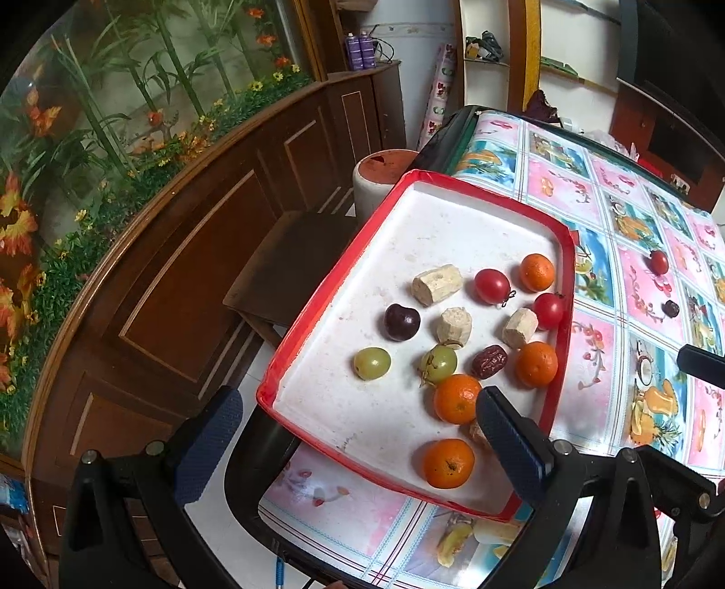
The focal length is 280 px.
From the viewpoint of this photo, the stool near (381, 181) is 74.4 cm away.
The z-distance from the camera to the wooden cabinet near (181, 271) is 69.2 cm.
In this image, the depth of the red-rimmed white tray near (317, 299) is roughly 22.2 cm.
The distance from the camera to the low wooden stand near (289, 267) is 70.2 cm.
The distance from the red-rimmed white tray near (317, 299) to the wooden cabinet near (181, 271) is 68.1 cm.
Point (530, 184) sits 32.1 cm from the camera.
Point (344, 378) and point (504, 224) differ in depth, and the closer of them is point (344, 378).
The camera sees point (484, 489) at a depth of 15.5 cm.
